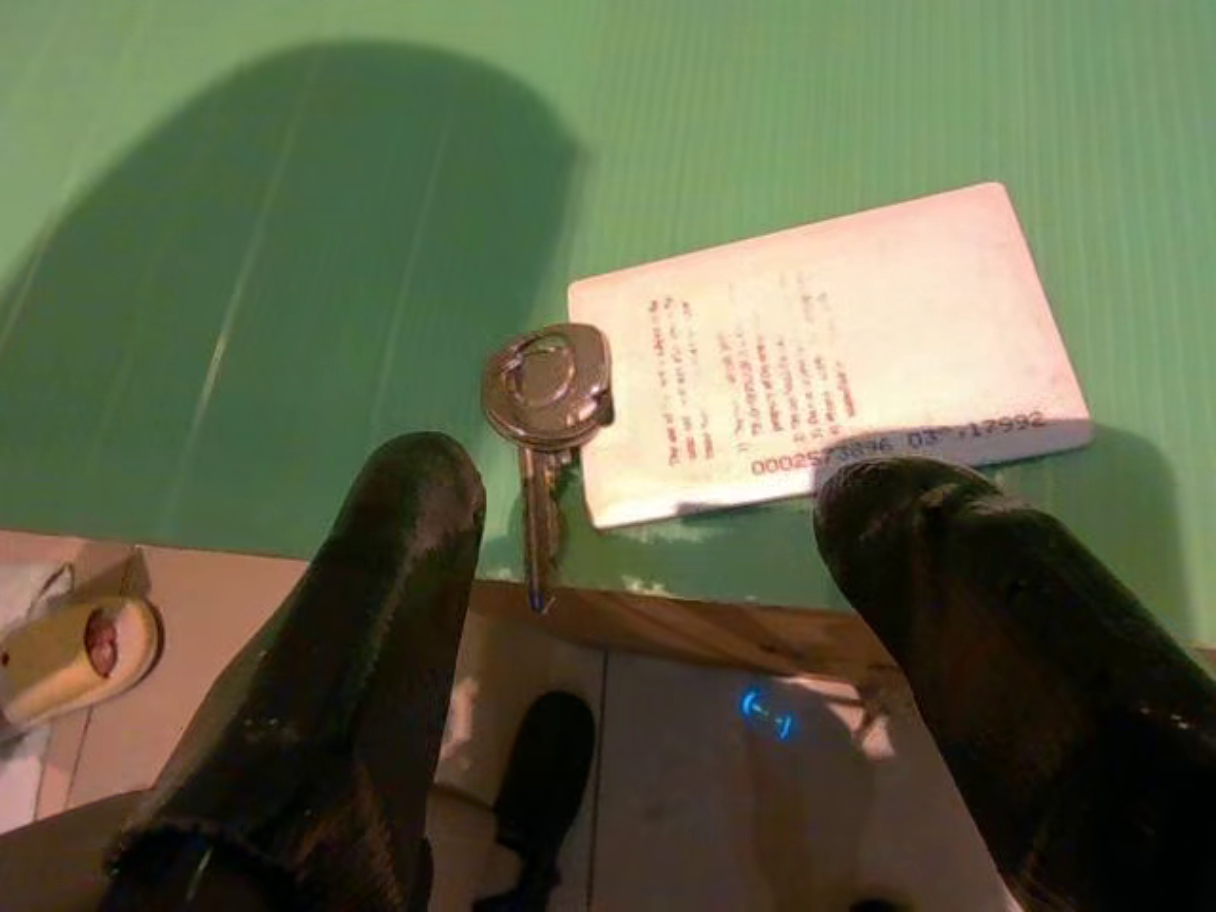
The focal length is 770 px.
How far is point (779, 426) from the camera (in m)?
0.138
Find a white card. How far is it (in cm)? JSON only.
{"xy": [836, 352], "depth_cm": 14.1}
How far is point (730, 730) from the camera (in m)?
0.609
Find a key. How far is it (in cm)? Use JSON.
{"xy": [544, 411], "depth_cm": 15.1}
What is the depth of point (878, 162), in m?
0.161
